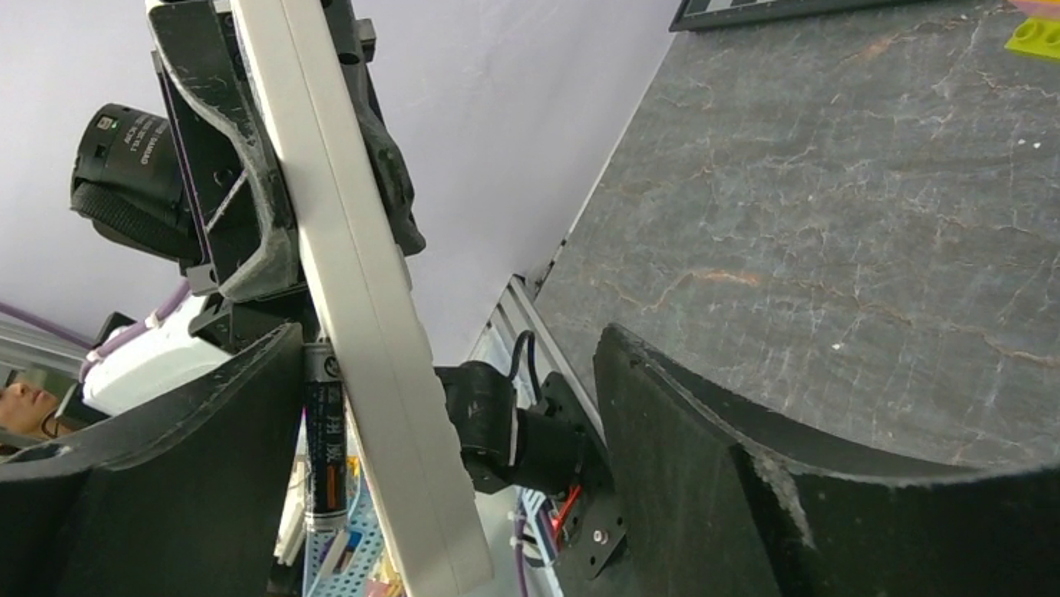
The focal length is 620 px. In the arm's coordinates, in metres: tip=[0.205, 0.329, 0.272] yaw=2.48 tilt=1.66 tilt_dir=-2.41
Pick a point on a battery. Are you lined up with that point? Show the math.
Battery: at (327, 398)
Going straight down, the gripper lands at: (450, 334)
Gap right in the image ≈ -0.012 m
Gap up in the image ≈ -0.021 m
Image right, in the arm's axes = (cos(yaw), sin(yaw)) = (cos(2.48), sin(2.48)) = (-0.789, 0.614)
Image up, in the arm's axes = (-sin(yaw), cos(yaw)) = (-0.614, -0.789)
Move = gap right × image right + gap up × image up = -0.012 × (-0.789, 0.614) + (-0.021) × (-0.614, -0.789) = (0.022, 0.009) m
Goal = tip + move = (0.205, 0.329) + (0.022, 0.009) = (0.227, 0.338) m
Length of the move = √(0.022² + 0.009²) = 0.024 m
Lined up (within 0.02 m)? 0.024 ≥ 0.02, so no
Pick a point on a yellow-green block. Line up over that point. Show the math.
Yellow-green block: at (1029, 40)
Going straight down, the gripper lands at: (450, 334)
Gap right in the image ≈ 0.132 m
Gap up in the image ≈ 0.195 m
Image right, in the arm's axes = (cos(yaw), sin(yaw)) = (cos(2.48), sin(2.48)) = (-0.789, 0.614)
Image up, in the arm's axes = (-sin(yaw), cos(yaw)) = (-0.614, -0.789)
Move = gap right × image right + gap up × image up = 0.132 × (-0.789, 0.614) + 0.195 × (-0.614, -0.789) = (-0.224, -0.073) m
Goal = tip + move = (0.205, 0.329) + (-0.224, -0.073) = (-0.019, 0.256) m
Length of the move = √((-0.224)² + (-0.073)²) = 0.236 m
Already lined up (within 0.02 m)? 0.236 ≥ 0.02, so no
